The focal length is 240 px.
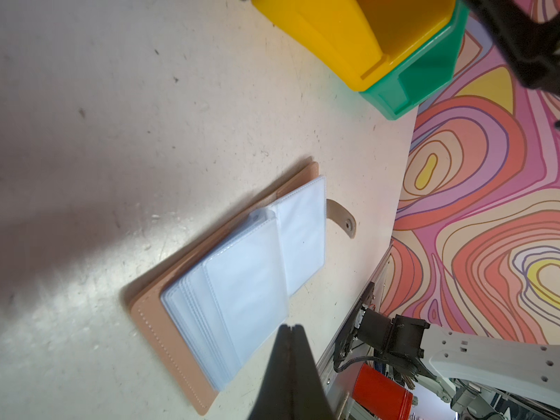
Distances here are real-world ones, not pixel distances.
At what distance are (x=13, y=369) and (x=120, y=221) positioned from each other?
0.053 metres

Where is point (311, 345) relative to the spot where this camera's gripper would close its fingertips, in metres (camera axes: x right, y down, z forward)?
(0.041, 0.123, 0.227)

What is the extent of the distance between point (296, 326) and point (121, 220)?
0.260ft

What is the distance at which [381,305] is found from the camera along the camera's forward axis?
0.808 metres

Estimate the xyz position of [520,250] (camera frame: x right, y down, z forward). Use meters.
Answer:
(0.576, 0.089, 0.537)

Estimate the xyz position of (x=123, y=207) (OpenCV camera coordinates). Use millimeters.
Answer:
(-62, -1, 95)

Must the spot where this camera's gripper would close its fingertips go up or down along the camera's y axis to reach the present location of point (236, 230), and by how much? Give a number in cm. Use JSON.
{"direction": "up", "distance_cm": 3.8}

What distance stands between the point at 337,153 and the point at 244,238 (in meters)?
0.147

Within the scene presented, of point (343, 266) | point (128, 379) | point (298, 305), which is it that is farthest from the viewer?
point (343, 266)

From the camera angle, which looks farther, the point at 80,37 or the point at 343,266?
the point at 343,266

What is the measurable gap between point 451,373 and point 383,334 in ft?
0.376

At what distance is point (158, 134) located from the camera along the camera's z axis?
9.8 cm

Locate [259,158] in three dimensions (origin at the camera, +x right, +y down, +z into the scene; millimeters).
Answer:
(-12, -31, 149)

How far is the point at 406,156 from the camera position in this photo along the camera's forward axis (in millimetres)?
559

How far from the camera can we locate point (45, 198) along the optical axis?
77 millimetres

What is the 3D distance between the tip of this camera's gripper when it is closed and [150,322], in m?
0.066

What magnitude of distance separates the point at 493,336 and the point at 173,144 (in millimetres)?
882

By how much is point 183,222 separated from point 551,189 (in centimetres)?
73.1

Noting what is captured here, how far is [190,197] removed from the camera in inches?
4.64

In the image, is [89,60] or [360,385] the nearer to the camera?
[89,60]

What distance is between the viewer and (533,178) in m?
0.493

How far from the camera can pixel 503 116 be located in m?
0.499

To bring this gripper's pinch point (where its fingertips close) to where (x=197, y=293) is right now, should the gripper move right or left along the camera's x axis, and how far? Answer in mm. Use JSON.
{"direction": "left", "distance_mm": 46}

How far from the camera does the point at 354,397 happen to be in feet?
2.435

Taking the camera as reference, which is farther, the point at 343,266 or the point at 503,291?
the point at 503,291

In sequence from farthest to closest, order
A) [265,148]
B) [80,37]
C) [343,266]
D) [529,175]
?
1. [529,175]
2. [343,266]
3. [265,148]
4. [80,37]

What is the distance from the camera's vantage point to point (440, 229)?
25.01 inches
